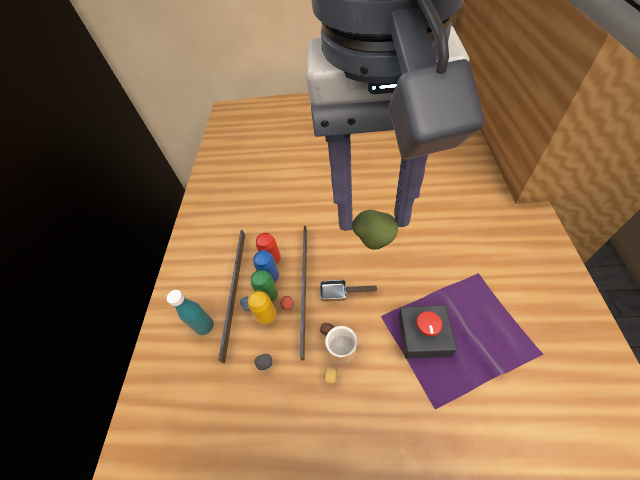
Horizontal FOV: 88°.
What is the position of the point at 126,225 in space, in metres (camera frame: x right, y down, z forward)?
(-0.909, -0.068, 1.562)

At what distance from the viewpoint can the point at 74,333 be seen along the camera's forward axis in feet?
4.040

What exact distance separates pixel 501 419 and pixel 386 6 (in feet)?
2.689

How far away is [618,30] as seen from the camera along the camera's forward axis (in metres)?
0.065

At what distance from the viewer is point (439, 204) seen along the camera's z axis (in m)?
1.055

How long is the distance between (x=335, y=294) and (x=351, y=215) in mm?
653

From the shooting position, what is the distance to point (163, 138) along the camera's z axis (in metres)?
1.899

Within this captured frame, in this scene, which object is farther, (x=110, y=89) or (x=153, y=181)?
(x=153, y=181)

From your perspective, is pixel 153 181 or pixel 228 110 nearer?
pixel 228 110

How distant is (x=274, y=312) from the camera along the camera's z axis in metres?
0.860

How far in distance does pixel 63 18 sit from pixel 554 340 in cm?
194.3

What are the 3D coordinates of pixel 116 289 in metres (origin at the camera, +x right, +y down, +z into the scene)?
(-0.898, 0.219, 1.468)

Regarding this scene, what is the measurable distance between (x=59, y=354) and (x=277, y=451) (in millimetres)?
940

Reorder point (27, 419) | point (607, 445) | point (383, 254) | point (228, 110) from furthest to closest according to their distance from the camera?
point (228, 110) > point (27, 419) > point (383, 254) > point (607, 445)

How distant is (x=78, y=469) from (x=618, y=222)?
207.4 cm

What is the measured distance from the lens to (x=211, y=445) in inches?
28.63

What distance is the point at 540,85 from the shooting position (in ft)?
2.821

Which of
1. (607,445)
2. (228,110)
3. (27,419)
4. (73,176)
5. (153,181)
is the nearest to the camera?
(607,445)

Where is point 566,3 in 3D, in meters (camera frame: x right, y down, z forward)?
(0.552, -0.530, 0.745)

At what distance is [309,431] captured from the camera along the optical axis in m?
0.723

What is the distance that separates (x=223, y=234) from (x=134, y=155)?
36.86 inches

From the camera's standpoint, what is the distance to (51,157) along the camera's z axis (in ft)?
3.879

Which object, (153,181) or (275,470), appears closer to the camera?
(275,470)
